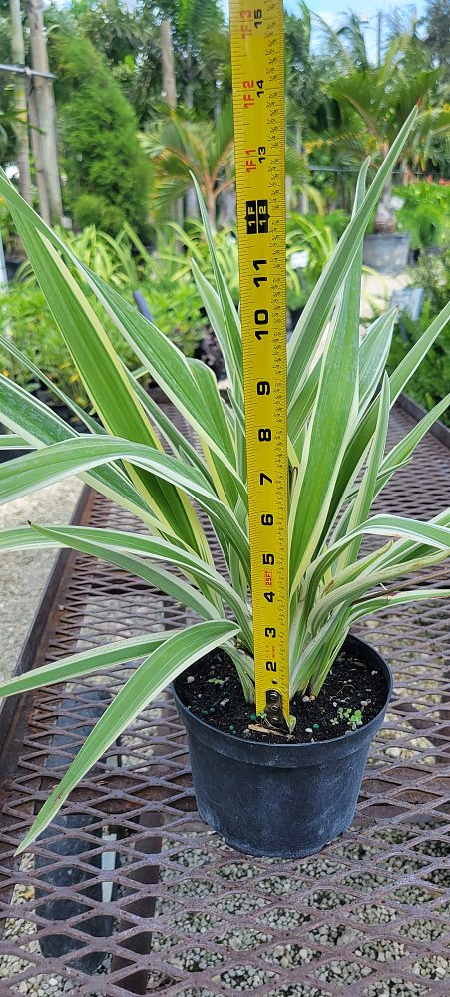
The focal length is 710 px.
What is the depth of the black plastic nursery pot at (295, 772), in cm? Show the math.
Endpoints: (363, 642), (232, 847)
Actual size: about 22.0 cm
Size in pixels = sqrt((363 - 232)^2 + (847 - 642)^2) = 243 px
Depth = focal length * actual size / size in pixels = 710 * 22.0 / 243 = 64.3 cm
